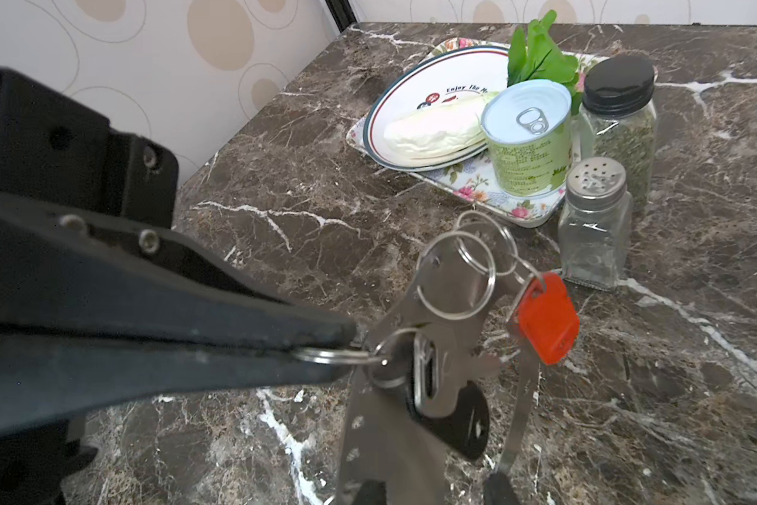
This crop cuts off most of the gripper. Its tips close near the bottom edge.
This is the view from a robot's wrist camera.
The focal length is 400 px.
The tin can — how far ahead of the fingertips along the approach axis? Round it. 29 centimetres
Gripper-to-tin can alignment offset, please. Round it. right: 8 centimetres / up: 5 centimetres
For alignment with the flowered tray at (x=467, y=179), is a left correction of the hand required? nope
